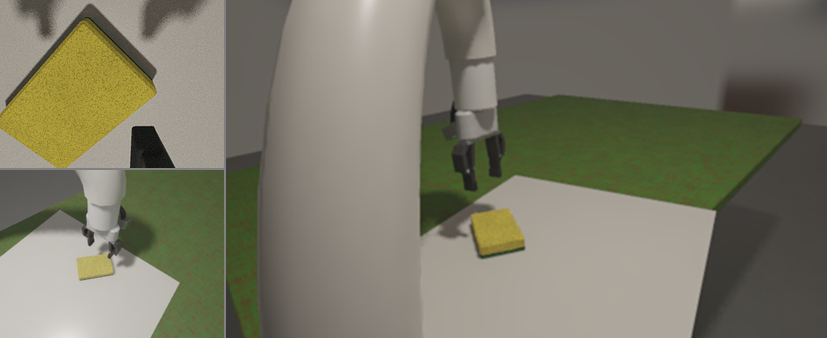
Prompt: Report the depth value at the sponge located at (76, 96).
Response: 15.6 centimeters

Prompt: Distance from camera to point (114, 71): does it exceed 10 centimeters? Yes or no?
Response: yes

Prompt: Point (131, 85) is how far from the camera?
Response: 15.2 centimeters

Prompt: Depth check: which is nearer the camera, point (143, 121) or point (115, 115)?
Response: point (115, 115)

